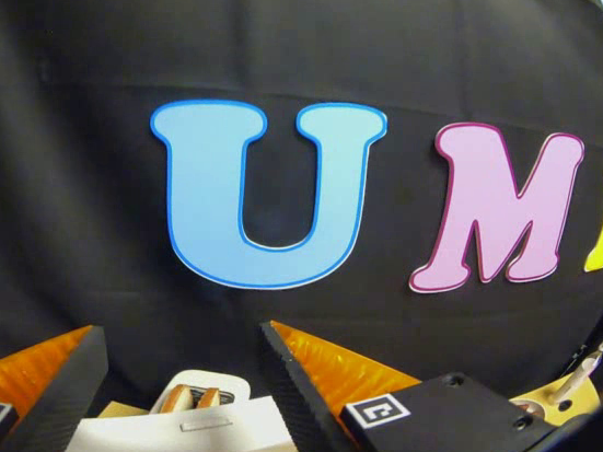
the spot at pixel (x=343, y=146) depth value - 47.8 cm
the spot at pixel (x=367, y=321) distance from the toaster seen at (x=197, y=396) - 29.0 cm
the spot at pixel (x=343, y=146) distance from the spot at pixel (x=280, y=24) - 21.6 cm
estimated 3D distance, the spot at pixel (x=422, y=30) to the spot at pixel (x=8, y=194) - 73.4 cm
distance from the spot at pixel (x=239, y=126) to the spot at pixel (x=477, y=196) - 39.5 cm
